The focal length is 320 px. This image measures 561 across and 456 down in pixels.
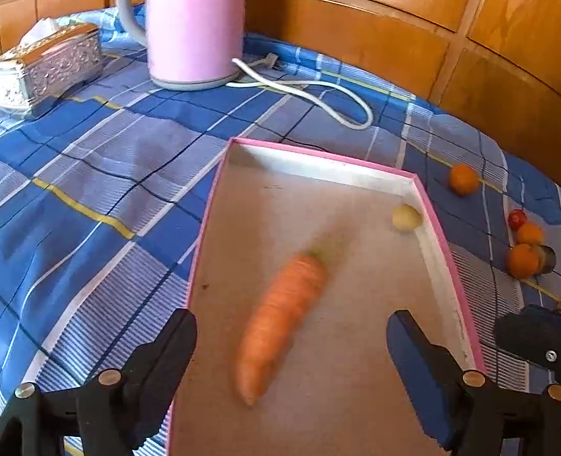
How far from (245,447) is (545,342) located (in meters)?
0.158

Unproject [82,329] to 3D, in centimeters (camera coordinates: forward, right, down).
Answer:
(16.4, -12.5, 6.3)

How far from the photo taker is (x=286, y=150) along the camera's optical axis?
0.282m

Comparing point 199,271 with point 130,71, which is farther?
point 130,71

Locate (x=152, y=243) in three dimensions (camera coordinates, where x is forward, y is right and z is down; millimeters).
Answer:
(222, -95, 12)

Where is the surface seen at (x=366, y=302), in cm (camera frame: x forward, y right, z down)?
(21.8, 6.2, 5.4)

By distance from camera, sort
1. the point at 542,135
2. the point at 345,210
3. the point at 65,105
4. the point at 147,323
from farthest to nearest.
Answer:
the point at 542,135
the point at 65,105
the point at 345,210
the point at 147,323

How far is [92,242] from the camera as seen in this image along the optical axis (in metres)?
0.210

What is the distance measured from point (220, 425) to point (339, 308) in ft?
0.366

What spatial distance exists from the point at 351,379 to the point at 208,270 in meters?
0.116

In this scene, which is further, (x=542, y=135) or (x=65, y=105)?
(x=542, y=135)

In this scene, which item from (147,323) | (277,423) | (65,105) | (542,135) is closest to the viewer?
(277,423)

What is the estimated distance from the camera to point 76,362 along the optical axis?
0.498ft

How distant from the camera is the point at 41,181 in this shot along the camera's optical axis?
0.818ft

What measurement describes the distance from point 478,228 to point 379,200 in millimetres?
133

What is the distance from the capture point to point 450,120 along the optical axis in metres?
0.462

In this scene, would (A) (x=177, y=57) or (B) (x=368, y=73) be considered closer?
(A) (x=177, y=57)

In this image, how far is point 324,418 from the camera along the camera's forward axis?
159mm

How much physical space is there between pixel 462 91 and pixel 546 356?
49.7 cm

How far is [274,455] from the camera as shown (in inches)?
5.51

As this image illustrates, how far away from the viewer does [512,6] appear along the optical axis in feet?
0.996

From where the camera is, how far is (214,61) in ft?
1.261

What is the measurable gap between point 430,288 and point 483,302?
0.064 m
